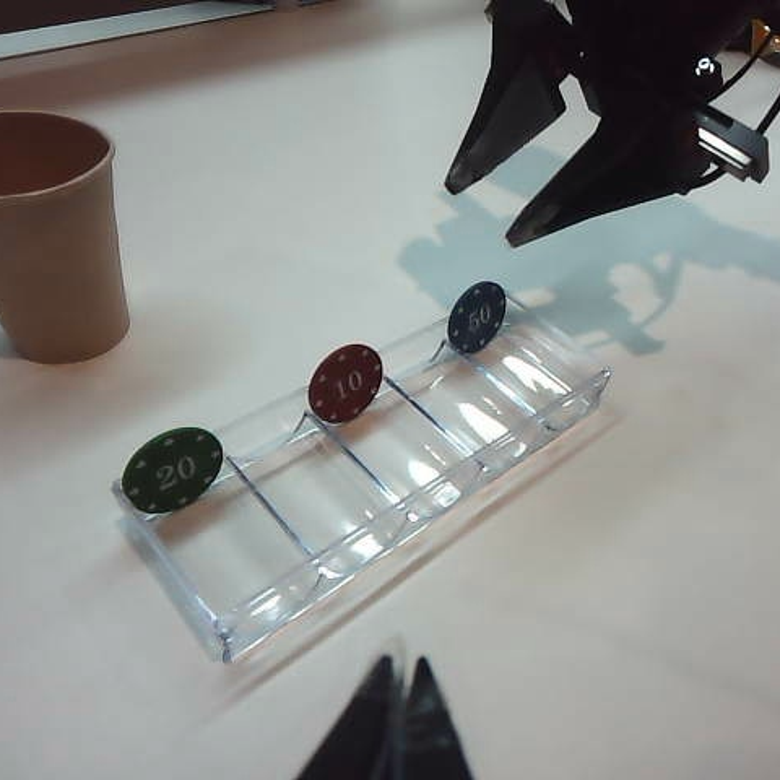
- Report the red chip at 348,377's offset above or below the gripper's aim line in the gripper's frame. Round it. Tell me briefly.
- Move the gripper 3 inches down.
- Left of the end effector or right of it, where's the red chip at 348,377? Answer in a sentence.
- The side of the gripper that the red chip at 348,377 is on is the left.
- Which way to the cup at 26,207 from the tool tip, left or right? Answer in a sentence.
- In this image, the cup at 26,207 sits on the gripper's left.
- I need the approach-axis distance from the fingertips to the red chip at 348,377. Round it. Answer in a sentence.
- The gripper's remaining advance to be level with the red chip at 348,377 is 8 inches.
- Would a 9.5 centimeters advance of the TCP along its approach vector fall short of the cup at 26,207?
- Yes.
